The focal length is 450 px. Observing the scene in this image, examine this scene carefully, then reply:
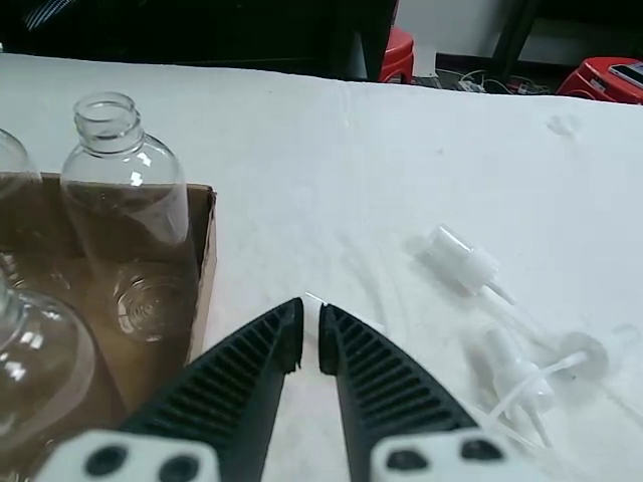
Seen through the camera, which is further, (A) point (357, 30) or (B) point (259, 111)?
(A) point (357, 30)

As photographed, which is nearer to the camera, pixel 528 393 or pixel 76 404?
pixel 76 404

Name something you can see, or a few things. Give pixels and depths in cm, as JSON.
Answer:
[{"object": "spray tops", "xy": [462, 259], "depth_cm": 24.8}]

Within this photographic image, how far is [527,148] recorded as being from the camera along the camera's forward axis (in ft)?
1.202

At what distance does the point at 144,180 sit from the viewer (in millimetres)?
152

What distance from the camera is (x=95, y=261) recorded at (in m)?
0.178

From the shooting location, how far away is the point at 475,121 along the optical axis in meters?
0.385

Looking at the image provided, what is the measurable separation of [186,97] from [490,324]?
27.7cm

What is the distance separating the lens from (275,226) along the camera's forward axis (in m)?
0.273

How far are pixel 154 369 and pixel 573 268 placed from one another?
0.243 meters

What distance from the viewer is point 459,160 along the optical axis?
0.344m

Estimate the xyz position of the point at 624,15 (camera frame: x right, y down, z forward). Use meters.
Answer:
(1.122, -0.862, 1.719)

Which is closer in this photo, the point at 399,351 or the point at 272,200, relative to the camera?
the point at 399,351

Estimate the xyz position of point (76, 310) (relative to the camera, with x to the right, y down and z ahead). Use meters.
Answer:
(-0.118, 0.032, 0.212)

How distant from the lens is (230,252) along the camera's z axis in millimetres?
255

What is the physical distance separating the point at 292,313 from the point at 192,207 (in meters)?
0.106

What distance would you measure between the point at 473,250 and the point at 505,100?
0.753 ft

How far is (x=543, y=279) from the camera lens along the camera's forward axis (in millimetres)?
269
